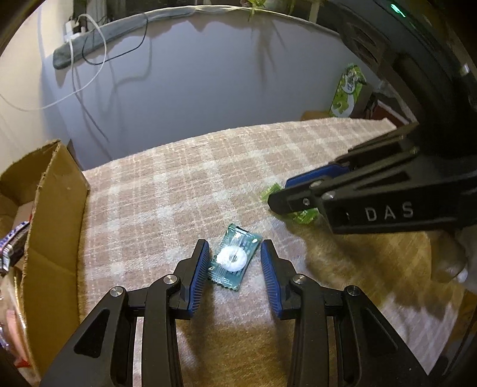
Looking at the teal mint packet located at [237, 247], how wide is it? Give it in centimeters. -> Probably around 2.3 cm.
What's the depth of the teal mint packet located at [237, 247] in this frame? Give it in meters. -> About 0.123 m.
